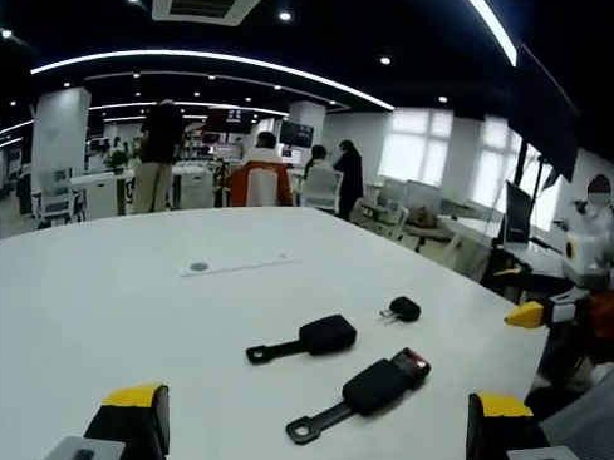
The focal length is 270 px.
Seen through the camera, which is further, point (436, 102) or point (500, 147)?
point (436, 102)

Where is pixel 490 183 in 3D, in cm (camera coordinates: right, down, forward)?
(310.2, -92.2, 376.2)

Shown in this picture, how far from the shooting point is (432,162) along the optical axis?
4.711m

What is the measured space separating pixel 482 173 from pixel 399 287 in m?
4.505

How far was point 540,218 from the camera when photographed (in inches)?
106.14

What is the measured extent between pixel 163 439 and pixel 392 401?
0.946 feet

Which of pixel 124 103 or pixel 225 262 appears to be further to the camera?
pixel 124 103

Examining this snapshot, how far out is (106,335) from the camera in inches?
11.37

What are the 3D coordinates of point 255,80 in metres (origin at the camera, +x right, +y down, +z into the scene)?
(-1.077, -3.189, 4.936)

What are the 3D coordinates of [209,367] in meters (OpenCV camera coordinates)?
(-0.124, 0.167, 0.283)

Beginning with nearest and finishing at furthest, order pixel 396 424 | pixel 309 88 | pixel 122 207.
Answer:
1. pixel 396 424
2. pixel 122 207
3. pixel 309 88

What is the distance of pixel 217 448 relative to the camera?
0.178m

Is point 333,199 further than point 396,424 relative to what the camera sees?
Yes

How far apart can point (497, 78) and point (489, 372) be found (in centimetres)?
427.0

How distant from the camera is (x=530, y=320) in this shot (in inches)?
9.28

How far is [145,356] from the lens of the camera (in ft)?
0.899

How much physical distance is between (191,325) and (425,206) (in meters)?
2.913

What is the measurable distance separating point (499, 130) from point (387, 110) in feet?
8.541

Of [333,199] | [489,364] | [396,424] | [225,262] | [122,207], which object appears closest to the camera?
[396,424]

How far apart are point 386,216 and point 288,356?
319.6 centimetres

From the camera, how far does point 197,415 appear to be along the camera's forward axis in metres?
0.211

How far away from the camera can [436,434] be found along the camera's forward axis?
0.209 m

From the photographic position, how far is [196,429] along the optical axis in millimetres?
194
